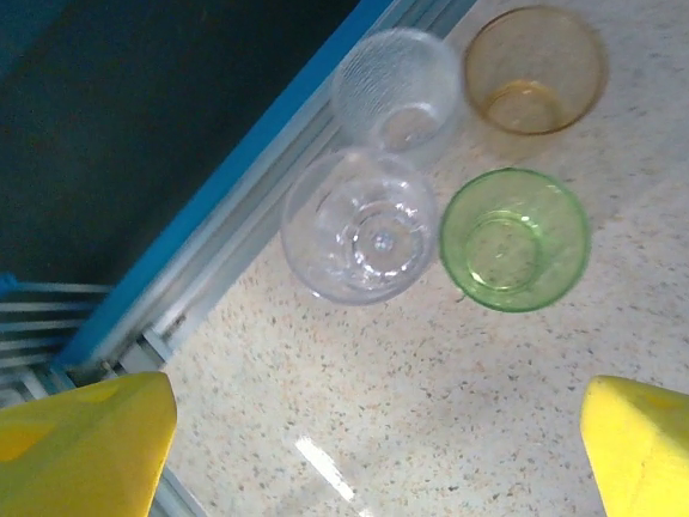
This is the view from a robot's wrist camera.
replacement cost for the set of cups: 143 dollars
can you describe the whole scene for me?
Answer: a few see-through cups are grouped together on a pale speckled surface, next to a metal and blue edge with a dark area beyond it. two yellow gripper fingers show at the bottom corners of the view.
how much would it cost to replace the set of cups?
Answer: 143 dollars
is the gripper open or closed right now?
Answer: it's open
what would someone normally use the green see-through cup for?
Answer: it's normally used for holding a drink.
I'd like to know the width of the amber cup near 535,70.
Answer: 73 mm.
